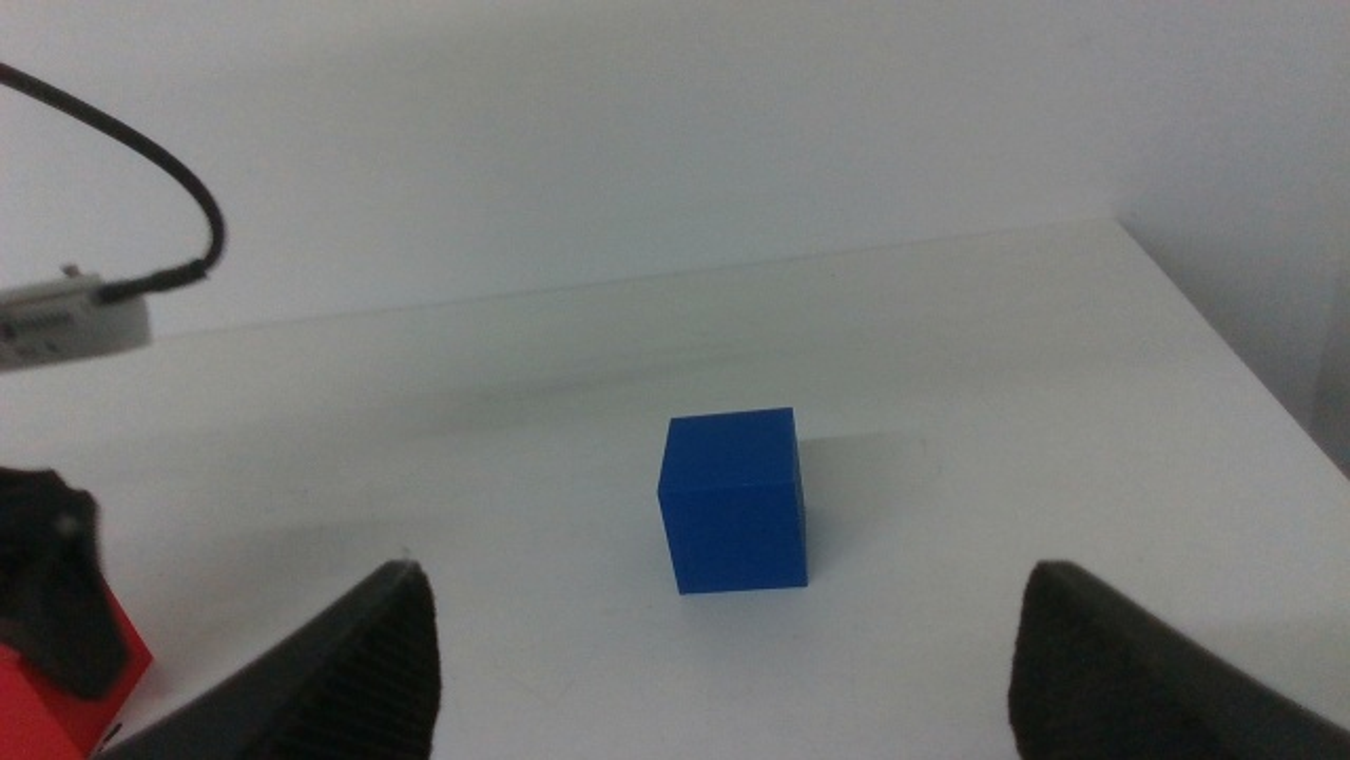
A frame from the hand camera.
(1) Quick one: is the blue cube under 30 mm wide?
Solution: nope
